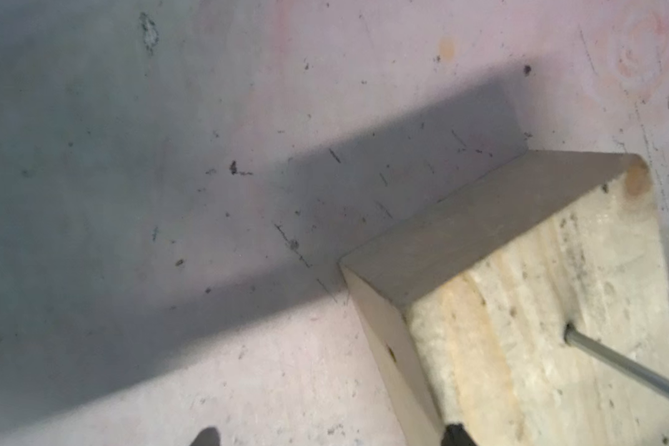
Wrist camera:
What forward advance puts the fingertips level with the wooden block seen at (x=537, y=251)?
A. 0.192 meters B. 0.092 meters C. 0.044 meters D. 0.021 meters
D
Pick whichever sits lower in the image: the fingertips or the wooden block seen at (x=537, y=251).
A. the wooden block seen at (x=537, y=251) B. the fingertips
B
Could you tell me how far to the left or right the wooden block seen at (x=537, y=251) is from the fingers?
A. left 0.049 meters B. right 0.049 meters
B
